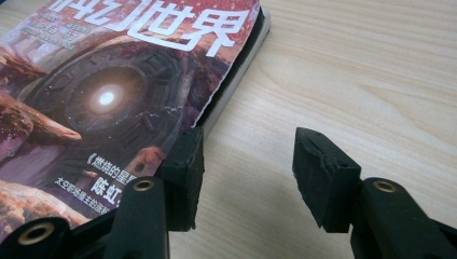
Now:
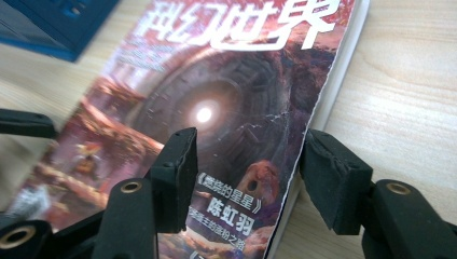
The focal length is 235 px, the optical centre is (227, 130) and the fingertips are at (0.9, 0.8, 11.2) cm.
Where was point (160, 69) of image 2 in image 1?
[69, 47]
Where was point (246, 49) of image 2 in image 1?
[160, 43]
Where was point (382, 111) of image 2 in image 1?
[264, 111]
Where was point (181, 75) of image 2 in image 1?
[91, 56]
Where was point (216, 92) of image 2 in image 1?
[123, 78]
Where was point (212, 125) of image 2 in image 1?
[113, 109]
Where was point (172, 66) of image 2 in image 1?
[84, 46]
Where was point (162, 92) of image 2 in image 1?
[66, 70]
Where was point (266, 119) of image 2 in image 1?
[164, 110]
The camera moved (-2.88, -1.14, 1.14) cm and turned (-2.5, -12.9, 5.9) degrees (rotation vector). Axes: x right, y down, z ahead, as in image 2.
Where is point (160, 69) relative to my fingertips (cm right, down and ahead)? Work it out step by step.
Match in image 1: (69, 47)
Lens distortion: small
With the camera's turn undone = (69, 47) rotated by (2.5, 12.9, -5.9) degrees = (128, 58)
Disparity in x = 128 - 160 = -32 px
Pixels from centre = 128 - 227 = -99 px
Depth = (focal length · move right - pixels from centre · move ahead) / disparity = (235 · (-2.88) - (-99) · 1.14) / (-32) = (-676.8 - (-112.86)) / (-32) = -563.94 / (-32) = 17.6 cm
Right of the camera = (x - centre x) · depth / focal length = (160 - 227) · 17.6 / 235 = -5.0 cm
Down from the camera = (y - centre y) · depth / focal length = (69 - 130) · 17.6 / 235 = -4.6 cm
Offset = (right, down, depth) - fingertips = (-5.0, -4.6, 17.6) - (0.9, 0.8, 11.2) = (-5.9, -5.4, 6.4) cm
Between the fingers? no
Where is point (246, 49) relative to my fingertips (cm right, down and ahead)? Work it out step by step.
Match in image 1: (160, 43)
Lens distortion: small
With the camera's turn undone = (160, 43) rotated by (2.5, 12.9, -5.9) degrees = (205, 40)
Disparity in x = 205 - 246 = -41 px
Pixels from centre = 205 - 227 = -22 px
Depth = (focal length · move right - pixels from centre · move ahead) / disparity = (235 · (-2.88) - (-22) · 1.14) / (-41) = (-676.8 - (-25.08)) / (-41) = -651.72 / (-41) = 15.9 cm
Right of the camera = (x - centre x) · depth / focal length = (246 - 227) · 15.9 / 235 = 1.3 cm
Down from the camera = (y - centre y) · depth / focal length = (49 - 130) · 15.9 / 235 = -5.5 cm
Offset = (right, down, depth) - fingertips = (1.3, -5.5, 15.9) - (0.9, 0.8, 11.2) = (0.4, -6.3, 4.7) cm
Between the fingers? no
